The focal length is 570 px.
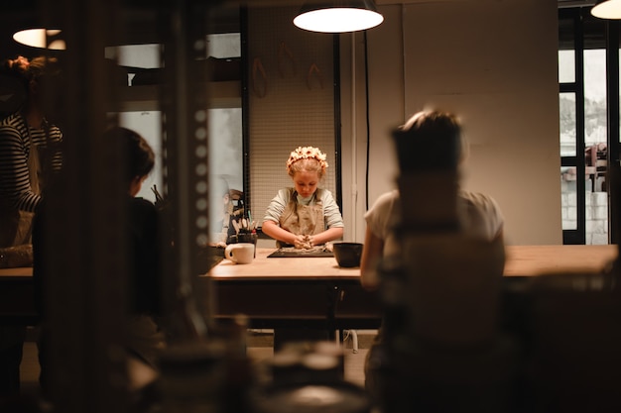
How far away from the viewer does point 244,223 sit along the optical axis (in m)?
3.26

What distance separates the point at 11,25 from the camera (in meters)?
5.26

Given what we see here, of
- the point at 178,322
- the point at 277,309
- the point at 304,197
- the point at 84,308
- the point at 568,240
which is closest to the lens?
the point at 84,308

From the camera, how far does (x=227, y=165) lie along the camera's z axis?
5379 mm

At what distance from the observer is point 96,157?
71 cm

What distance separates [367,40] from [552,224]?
2320mm

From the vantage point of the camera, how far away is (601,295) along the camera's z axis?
0.77 meters

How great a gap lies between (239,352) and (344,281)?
1.83 m

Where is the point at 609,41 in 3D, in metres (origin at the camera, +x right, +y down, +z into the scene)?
(2.72, -1.50, 5.18)

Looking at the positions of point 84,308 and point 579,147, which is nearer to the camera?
point 84,308

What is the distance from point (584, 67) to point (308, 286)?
4082mm

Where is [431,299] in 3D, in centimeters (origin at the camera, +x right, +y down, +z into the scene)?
(14, 11, 68)

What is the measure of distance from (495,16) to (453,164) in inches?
188

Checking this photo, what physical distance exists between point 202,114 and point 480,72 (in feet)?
14.8

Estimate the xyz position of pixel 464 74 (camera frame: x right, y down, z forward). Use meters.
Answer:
(1.38, -1.18, 5.08)

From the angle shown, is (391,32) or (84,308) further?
(391,32)

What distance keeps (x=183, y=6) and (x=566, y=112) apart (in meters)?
5.12

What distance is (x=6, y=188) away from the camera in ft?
8.66

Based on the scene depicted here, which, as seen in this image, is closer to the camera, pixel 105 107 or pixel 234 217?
pixel 105 107

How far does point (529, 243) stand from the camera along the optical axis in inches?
198

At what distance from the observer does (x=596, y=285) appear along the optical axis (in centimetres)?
78

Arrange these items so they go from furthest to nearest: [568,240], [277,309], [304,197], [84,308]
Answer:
[568,240] → [304,197] → [277,309] → [84,308]

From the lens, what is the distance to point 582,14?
5234 mm
